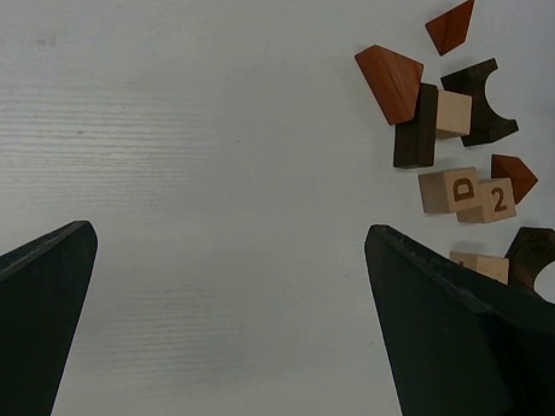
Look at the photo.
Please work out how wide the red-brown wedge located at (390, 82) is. 3.8 centimetres
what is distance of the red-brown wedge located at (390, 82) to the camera 32.9 centimetres
